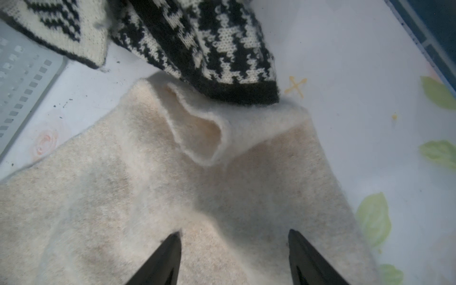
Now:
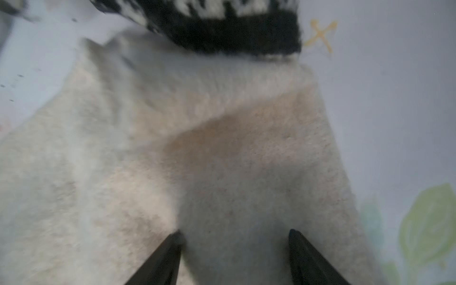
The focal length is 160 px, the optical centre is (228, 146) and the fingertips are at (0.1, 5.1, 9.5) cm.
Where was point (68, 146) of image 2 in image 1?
[123, 151]
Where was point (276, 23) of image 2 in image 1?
[262, 88]
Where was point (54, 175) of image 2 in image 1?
[109, 172]
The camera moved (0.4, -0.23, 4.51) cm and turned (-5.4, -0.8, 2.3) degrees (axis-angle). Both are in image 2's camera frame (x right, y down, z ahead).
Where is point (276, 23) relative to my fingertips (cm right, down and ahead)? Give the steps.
Same point in image 1: (262, 88)
Lens distortion: small
Without the rotation = (262, 88) rotated by (5.4, 0.8, -2.3) degrees = (263, 69)
Disparity in y = 69 - 23 = 46 px
Pixels from centre = 69 - 146 = -77 px
Depth = (focal length * move down - pixels from centre * move ahead) / disparity = (160 * (-0.23) - (-77) * 4.51) / 46 = (-36.8 - (-347.27)) / 46 = 310.47 / 46 = 6.7 cm
Right of the camera ≈ 2.0 cm
Down from the camera ≈ -4.8 cm
Offset = (right, down, depth) - fingertips = (2.0, -4.8, 6.7) - (0.1, 5.1, 9.5) = (1.9, -9.9, -2.8) cm
Between the fingers? no
